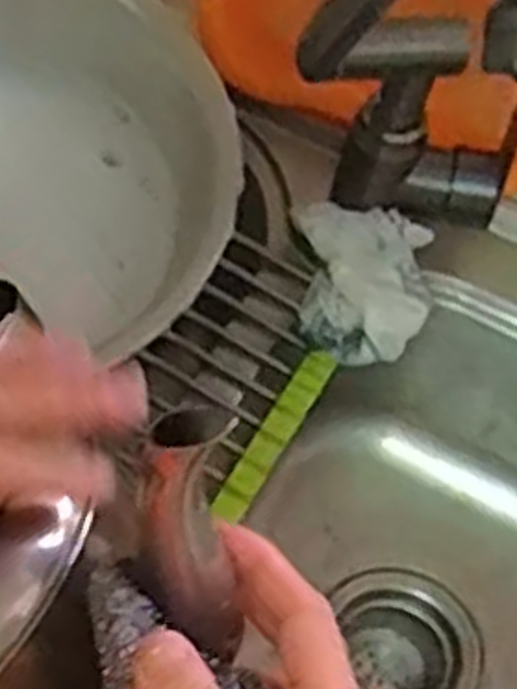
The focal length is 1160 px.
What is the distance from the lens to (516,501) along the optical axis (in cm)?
76.1

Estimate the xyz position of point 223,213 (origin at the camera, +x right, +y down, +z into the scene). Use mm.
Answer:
(-18, -63, 592)

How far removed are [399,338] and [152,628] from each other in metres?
0.35

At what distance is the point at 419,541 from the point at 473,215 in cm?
21.8

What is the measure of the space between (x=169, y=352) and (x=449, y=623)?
0.26 metres

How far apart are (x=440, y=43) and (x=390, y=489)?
11.60 inches

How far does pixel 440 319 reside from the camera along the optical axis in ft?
2.31

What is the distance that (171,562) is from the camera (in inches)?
13.35

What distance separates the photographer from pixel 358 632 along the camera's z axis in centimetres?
78.4

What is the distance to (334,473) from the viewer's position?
76.8cm

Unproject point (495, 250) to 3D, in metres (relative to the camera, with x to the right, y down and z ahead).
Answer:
(0.139, -0.053, 0.727)

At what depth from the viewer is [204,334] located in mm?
664

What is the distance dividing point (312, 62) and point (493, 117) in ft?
0.60

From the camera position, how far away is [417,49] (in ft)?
1.92

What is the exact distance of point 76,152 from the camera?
2.149 feet

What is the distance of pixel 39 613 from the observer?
333mm

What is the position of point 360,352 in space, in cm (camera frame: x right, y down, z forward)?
(5.4, 0.6, 64.4)

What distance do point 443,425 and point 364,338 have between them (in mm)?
154
